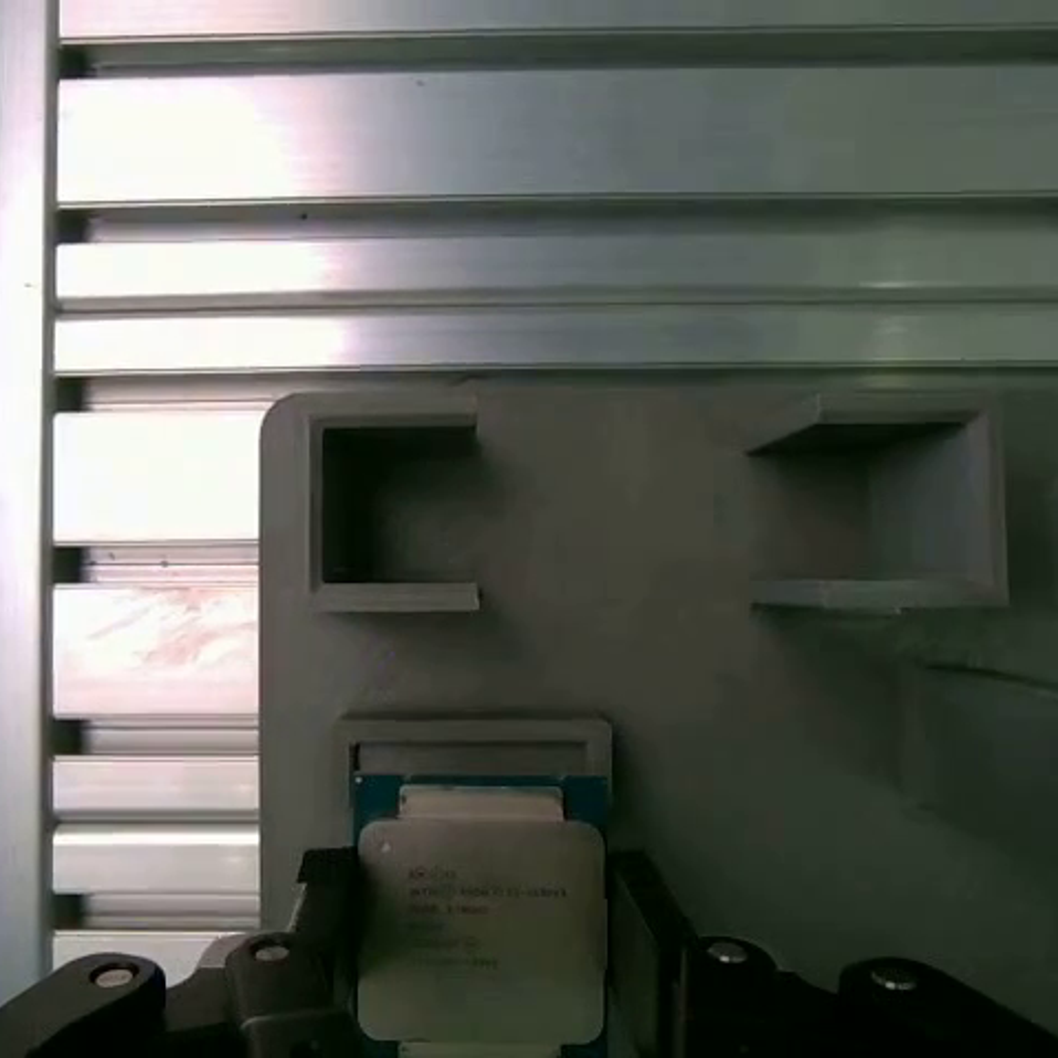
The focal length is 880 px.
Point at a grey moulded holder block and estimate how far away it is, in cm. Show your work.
Pixel: (875, 484)
Edge pixels: (751, 504), (1003, 497)
Span in the image = √((1003 - 751)² + (504 - 497)²) = 252 px
Real span ≈ 5.0 cm
Depth = focal length × real span / span in the image = 880 × 5.0 / 252 = 17.5 cm
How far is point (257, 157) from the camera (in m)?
0.21
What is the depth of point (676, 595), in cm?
19.4
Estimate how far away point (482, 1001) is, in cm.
14.8
